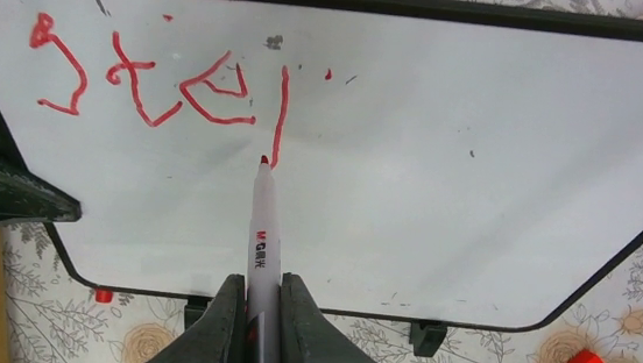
[request] Camera-to-pixel (75, 155) range? Reply in plain English.
[reply] The depth of pixel (75, 155) is 21.7 centimeters.
[request] Pixel (111, 45) — depth? Reply in plain English.
[reply] The camera is separated from pixel (111, 45) by 17.7 centimeters.
[request] Could you check if pixel (57, 229) is closer to the camera than 45 centimeters?
[reply] yes
[request] Tell me how far it is between pixel (589, 253) and pixel (111, 45). Reply in plain English.
[reply] The distance separating pixel (589, 253) and pixel (111, 45) is roughly 24.3 centimeters.
[request] In three-dimensional space, how far apart are pixel (57, 229) and pixel (282, 23)? Reply in plain English.
[reply] The actual distance between pixel (57, 229) and pixel (282, 23) is close to 17.3 centimeters.
[request] For this image, determine the depth of pixel (153, 78). Reply in plain English.
[reply] The range from the camera to pixel (153, 78) is 18.8 centimeters.
